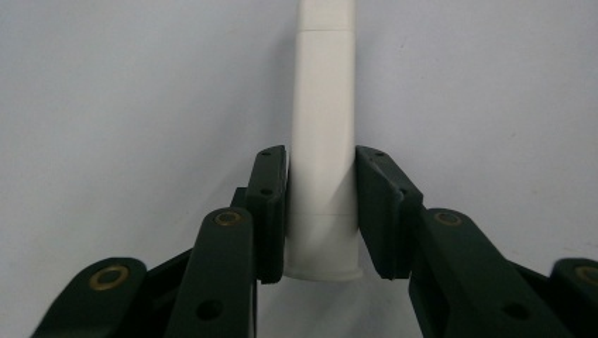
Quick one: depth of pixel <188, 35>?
Approx. 12.5 cm.

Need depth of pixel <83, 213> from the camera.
Approx. 12.4 cm.

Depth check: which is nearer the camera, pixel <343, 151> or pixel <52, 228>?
Pixel <343, 151>.

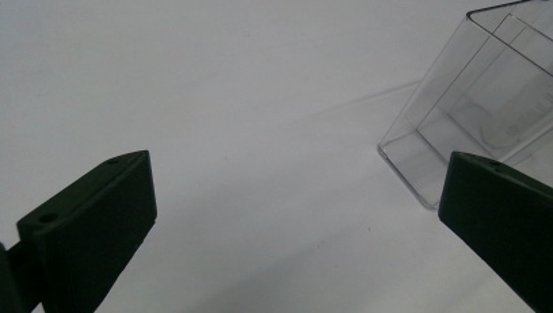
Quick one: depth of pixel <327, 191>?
Approx. 18.9 cm.

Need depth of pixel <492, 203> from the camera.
Approx. 7.6 cm.

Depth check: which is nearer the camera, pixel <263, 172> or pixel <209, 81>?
Pixel <263, 172>.

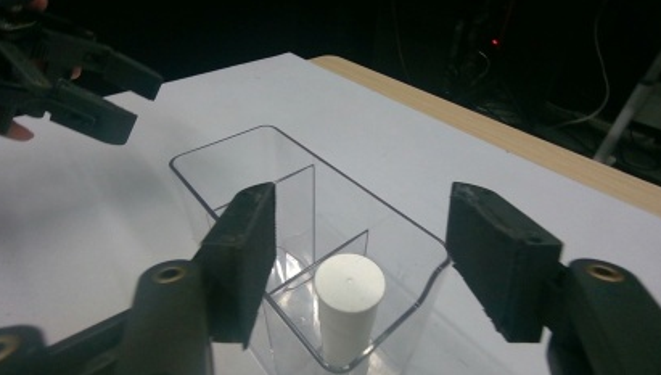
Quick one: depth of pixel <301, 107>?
Approx. 46.8 cm.

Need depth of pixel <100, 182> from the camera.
Approx. 32.6 cm.

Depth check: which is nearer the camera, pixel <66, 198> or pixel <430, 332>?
Pixel <430, 332>.

